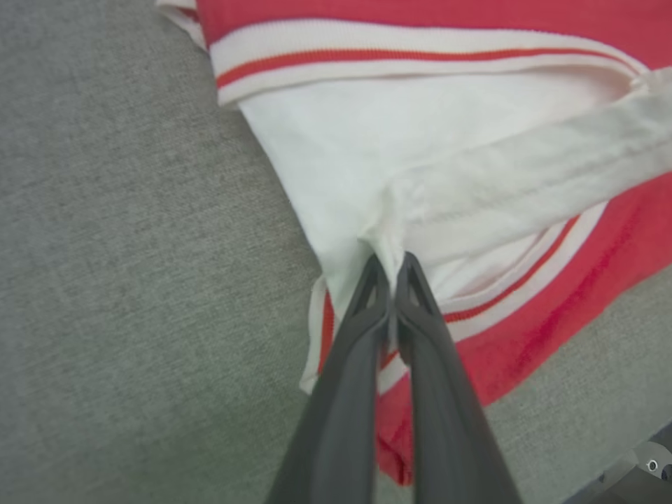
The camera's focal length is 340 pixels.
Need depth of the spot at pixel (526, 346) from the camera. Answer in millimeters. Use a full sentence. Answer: The depth of the spot at pixel (526, 346) is 117 mm.
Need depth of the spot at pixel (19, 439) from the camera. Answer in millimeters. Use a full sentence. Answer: The depth of the spot at pixel (19, 439) is 108 mm.
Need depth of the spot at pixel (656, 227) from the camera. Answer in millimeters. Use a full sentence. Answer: The depth of the spot at pixel (656, 227) is 120 mm.
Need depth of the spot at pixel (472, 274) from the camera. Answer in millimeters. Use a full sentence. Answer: The depth of the spot at pixel (472, 274) is 108 mm.
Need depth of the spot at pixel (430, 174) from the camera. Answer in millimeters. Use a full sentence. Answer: The depth of the spot at pixel (430, 174) is 104 mm.
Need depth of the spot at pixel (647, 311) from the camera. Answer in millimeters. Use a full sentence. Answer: The depth of the spot at pixel (647, 311) is 123 mm.
